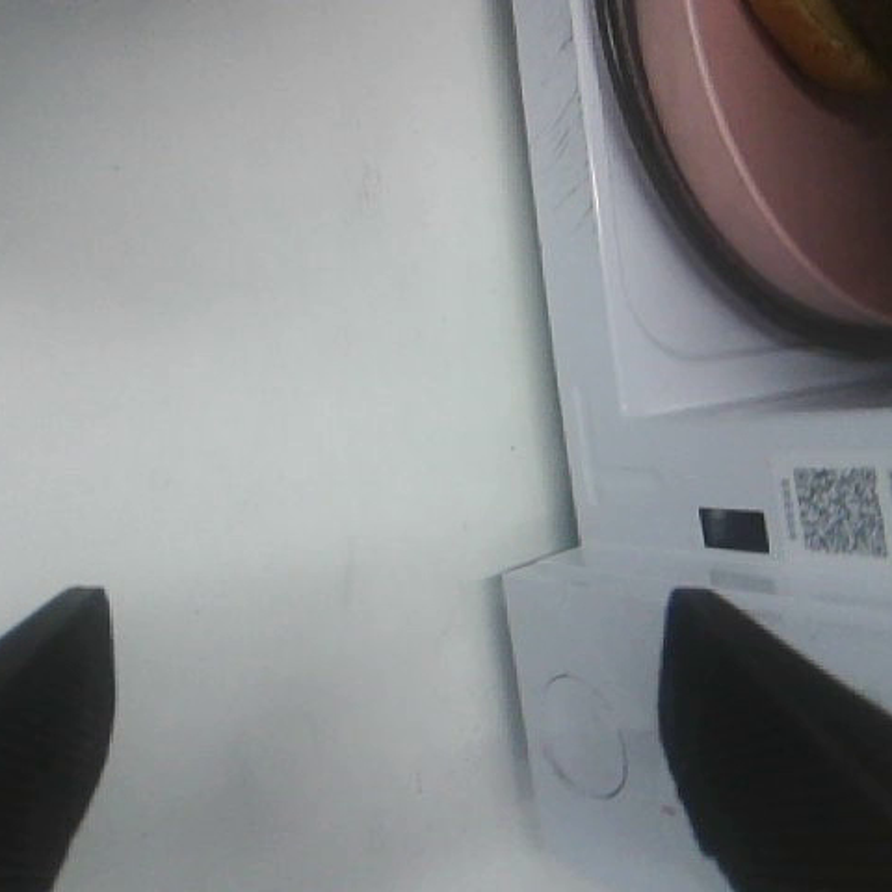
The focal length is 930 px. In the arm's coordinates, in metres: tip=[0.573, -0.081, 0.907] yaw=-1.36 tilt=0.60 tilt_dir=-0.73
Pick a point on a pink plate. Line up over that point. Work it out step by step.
Pink plate: pixel (852, 196)
Spot straight below the gripper: (105, 509)
Error right in the picture ~ 0.246 m
Error up in the picture ~ 0.105 m
Picture right, in the arm's axes = (cos(yaw), sin(yaw)) = (cos(-1.36), sin(-1.36)) = (0.209, -0.978)
Picture up, in the arm's axes = (-sin(yaw), cos(yaw)) = (0.978, 0.209)
Move = error right * picture right + error up * picture up = 0.246 * (0.209, -0.978) + 0.105 * (0.978, 0.209) = (0.154, -0.219) m
New position = tip + move = (0.573, -0.081) + (0.154, -0.219) = (0.727, -0.300) m
Distance to move = sqrt(0.154**2 + (-0.219)**2) = 0.268 m
Lined up to begin with (within 0.02 m)? 0.268 >= 0.02, so no
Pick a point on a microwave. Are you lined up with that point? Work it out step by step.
Microwave: pixel (861, 493)
Spot straight below the gripper: (105, 509)
Error right in the picture ~ 0.123 m
Error up in the picture ~ 0.014 m
Picture right, in the arm's axes = (cos(yaw), sin(yaw)) = (cos(-1.36), sin(-1.36)) = (0.209, -0.978)
Picture up, in the arm's axes = (-sin(yaw), cos(yaw)) = (0.978, 0.209)
Move = error right * picture right + error up * picture up = 0.123 * (0.209, -0.978) + 0.014 * (0.978, 0.209) = (0.039, -0.117) m
New position = tip + move = (0.573, -0.081) + (0.039, -0.117) = (0.612, -0.198) m
Distance to move = sqrt(0.039**2 + (-0.117)**2) = 0.123 m
Lined up (within 0.02 m)? 0.123 >= 0.02, so no
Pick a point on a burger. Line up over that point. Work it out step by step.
Burger: pixel (848, 45)
Spot straight below the gripper: (105, 509)
Error right in the picture ~ 0.219 m
Error up in the picture ~ 0.146 m
Picture right, in the arm's axes = (cos(yaw), sin(yaw)) = (cos(-1.36), sin(-1.36)) = (0.209, -0.978)
Picture up, in the arm's axes = (-sin(yaw), cos(yaw)) = (0.978, 0.209)
Move = error right * picture right + error up * picture up = 0.219 * (0.209, -0.978) + 0.146 * (0.978, 0.209) = (0.189, -0.184) m
New position = tip + move = (0.573, -0.081) + (0.189, -0.184) = (0.762, -0.265) m
Distance to move = sqrt(0.189**2 + (-0.184)**2) = 0.264 m
Lined up to begin with (within 0.02 m)? 0.264 >= 0.02, so no
